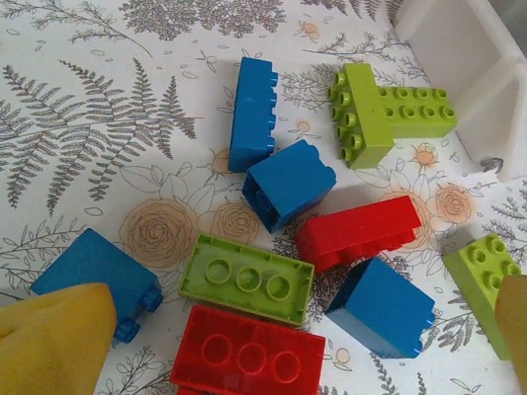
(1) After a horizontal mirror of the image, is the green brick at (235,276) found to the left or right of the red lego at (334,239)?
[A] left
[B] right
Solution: [B]
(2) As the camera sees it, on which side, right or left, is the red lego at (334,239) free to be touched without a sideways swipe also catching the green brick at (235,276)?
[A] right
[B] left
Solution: [A]
